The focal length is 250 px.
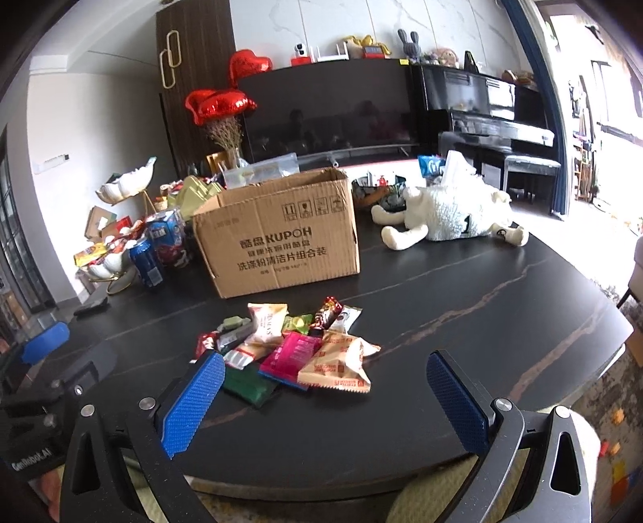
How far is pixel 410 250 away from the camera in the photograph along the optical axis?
43.5 cm

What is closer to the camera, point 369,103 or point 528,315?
point 528,315

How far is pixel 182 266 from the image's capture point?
53.2cm

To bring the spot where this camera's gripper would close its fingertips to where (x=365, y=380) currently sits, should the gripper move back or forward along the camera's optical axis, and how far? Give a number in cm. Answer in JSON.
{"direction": "forward", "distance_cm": 8.7}

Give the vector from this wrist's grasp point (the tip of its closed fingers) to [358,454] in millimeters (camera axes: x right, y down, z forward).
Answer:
(28, 117, 45)

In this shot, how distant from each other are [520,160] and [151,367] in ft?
6.756

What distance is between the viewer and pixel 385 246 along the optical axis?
458mm

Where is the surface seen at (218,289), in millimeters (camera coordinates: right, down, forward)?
(-176, 20, 378)

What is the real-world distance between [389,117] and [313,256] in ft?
5.520

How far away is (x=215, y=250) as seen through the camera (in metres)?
0.341

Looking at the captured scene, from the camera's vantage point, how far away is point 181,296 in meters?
0.425

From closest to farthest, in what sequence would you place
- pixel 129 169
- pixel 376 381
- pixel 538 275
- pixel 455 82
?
pixel 376 381, pixel 538 275, pixel 455 82, pixel 129 169

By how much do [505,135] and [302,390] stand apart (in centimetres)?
194.6

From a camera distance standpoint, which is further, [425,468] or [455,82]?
[455,82]

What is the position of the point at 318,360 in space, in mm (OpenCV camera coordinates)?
(-6, 78, 224)

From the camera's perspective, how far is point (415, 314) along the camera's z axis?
0.303 m

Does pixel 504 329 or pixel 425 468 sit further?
pixel 504 329

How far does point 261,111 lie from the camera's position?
1.405 metres

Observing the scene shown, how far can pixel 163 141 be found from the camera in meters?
2.748

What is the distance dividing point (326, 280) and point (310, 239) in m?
0.080

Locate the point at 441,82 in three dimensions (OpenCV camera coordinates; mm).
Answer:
(828, -1387, 1212)

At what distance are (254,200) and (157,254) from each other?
1.212 feet

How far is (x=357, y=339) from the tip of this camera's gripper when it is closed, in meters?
0.119

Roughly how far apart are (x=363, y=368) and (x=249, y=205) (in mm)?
248

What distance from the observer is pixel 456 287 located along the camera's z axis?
33.1 cm

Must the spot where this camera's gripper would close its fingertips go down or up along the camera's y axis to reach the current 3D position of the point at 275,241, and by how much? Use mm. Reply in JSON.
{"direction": "up", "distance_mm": 87}

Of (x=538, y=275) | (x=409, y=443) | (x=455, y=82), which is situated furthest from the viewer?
(x=455, y=82)
